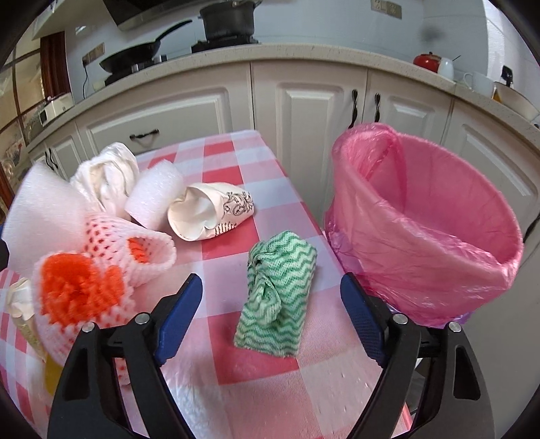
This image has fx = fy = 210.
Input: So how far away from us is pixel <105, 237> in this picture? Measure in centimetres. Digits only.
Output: 11.6
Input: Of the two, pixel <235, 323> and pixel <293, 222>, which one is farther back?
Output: pixel <293, 222>
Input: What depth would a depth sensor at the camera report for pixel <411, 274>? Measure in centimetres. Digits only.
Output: 11.9
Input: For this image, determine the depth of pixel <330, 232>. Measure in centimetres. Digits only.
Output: 20.5
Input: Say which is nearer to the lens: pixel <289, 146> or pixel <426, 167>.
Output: pixel <426, 167>
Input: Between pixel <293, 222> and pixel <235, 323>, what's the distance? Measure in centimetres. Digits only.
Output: 11.8
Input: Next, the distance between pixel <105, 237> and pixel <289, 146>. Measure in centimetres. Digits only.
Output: 53.0
